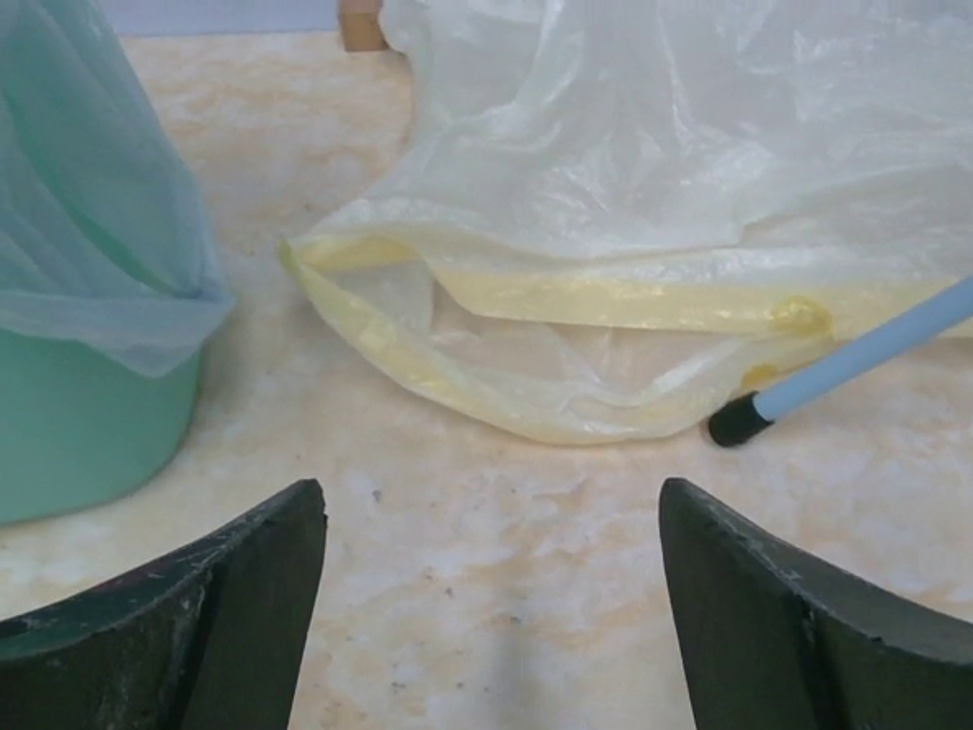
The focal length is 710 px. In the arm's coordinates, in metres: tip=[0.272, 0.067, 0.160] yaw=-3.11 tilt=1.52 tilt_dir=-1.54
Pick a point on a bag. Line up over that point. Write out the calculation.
Bag: pixel (701, 179)
Spot straight below the gripper: (518, 692)
Gap right in the picture ≈ 0.096 m
Gap up in the picture ≈ 0.226 m
Picture right, in the arm's axes = (cos(yaw), sin(yaw)) = (cos(-3.11), sin(-3.11)) = (-1.000, -0.032)
Picture up, in the arm's axes = (-sin(yaw), cos(yaw)) = (0.032, -1.000)
Move = gap right * picture right + gap up * picture up = 0.096 * (-1.000, -0.032) + 0.226 * (0.032, -1.000) = (-0.089, -0.229) m
Target = tip + move = (0.272, 0.067) + (-0.089, -0.229) = (0.183, -0.162) m
Distance to move = sqrt((-0.089)^2 + (-0.229)^2) = 0.246 m
Lined up already (within 0.02 m)? 0.246 >= 0.02, so no
